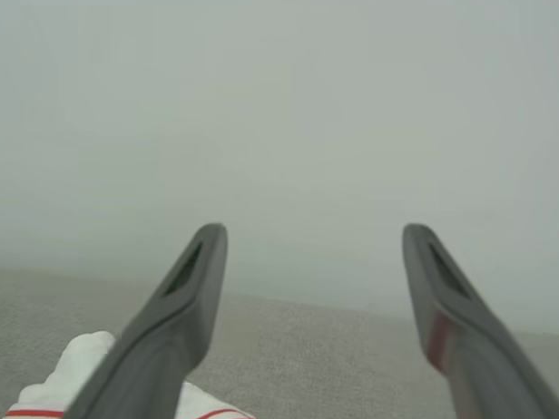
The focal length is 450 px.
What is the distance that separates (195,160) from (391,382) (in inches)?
16.37

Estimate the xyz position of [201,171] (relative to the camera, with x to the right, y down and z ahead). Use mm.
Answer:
(-113, -55, 648)

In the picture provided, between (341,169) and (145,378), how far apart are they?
0.546 m

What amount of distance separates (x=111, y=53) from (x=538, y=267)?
65.9 cm

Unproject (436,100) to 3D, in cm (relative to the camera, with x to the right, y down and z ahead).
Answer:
(19.9, -14.0, 55.1)

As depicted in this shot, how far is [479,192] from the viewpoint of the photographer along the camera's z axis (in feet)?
1.880

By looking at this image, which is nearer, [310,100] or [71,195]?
[310,100]

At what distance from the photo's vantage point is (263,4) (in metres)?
0.562

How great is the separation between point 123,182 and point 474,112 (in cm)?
50.4

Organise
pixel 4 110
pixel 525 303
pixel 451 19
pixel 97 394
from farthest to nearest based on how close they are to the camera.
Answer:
pixel 4 110 → pixel 525 303 → pixel 451 19 → pixel 97 394

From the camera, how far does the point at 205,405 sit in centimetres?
28.7

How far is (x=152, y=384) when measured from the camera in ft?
0.240

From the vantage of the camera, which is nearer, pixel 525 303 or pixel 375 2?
pixel 375 2

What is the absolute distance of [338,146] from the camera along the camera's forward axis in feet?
1.951

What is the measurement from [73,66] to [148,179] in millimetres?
187

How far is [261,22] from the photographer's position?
1.867 ft

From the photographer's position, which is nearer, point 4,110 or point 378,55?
point 378,55

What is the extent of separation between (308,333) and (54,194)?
49.9 cm

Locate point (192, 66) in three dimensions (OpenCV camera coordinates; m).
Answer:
(-0.116, -0.193, 0.605)

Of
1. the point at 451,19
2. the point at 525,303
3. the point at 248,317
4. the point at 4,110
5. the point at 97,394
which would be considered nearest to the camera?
the point at 97,394

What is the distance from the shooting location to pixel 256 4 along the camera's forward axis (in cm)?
56.4

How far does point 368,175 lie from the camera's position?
597 millimetres

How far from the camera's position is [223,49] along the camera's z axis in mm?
589
